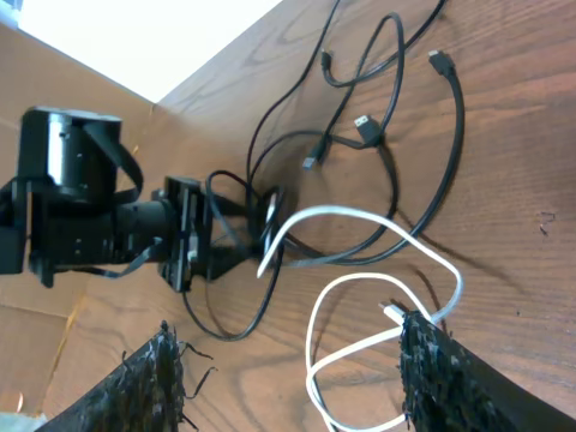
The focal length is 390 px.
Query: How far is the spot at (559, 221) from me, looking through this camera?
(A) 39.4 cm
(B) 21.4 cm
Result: B
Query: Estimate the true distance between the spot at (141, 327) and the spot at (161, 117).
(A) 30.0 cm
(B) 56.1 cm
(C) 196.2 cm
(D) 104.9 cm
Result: B
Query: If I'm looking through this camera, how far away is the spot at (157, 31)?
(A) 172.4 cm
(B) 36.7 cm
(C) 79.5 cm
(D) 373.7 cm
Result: C
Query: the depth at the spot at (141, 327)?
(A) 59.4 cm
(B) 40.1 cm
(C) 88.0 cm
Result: A
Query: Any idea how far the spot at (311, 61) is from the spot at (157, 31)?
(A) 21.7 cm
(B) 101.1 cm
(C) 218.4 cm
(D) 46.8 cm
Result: D
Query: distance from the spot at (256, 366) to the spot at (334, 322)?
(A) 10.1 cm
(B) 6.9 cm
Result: A
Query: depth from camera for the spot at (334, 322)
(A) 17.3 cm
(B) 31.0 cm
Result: B
